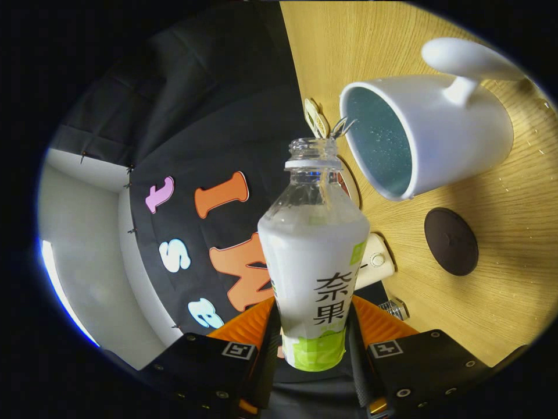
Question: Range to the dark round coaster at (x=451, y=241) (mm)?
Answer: ~168 millimetres

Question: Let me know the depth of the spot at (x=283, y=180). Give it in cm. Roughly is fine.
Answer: ~77 centimetres

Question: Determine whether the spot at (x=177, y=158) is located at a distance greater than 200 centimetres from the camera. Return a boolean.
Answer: false

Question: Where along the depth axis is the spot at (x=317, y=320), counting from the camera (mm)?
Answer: ~95 millimetres

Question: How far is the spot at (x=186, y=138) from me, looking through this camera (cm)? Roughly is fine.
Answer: ~101 centimetres

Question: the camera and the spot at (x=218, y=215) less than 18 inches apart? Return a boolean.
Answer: false

